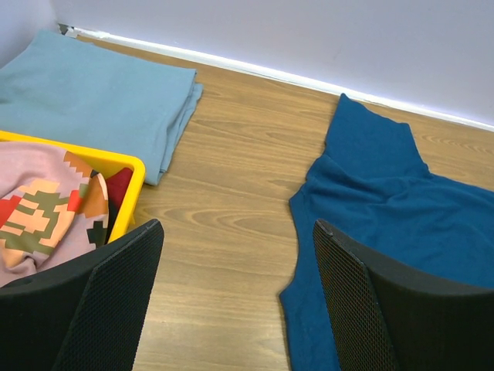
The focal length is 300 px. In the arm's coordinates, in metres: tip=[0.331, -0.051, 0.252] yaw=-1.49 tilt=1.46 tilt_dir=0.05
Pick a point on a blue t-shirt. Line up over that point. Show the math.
Blue t-shirt: pixel (371, 185)
Where the gripper would land: (197, 316)
Error right in the image: about 0.261 m
Error up in the image: about 0.205 m
Image right, in the arm's axes = (cos(yaw), sin(yaw)) = (cos(-1.49), sin(-1.49)) = (0.081, -0.997)
Image up, in the arm's axes = (-sin(yaw), cos(yaw)) = (0.997, 0.081)
Move = error right * image right + error up * image up = 0.261 * (0.081, -0.997) + 0.205 * (0.997, 0.081) = (0.226, -0.244) m
New position = tip + move = (0.331, -0.051) + (0.226, -0.244) = (0.557, -0.295) m
Distance to move = sqrt(0.226^2 + (-0.244)^2) = 0.333 m
Already lined up (within 0.02 m)? 0.333 >= 0.02, so no
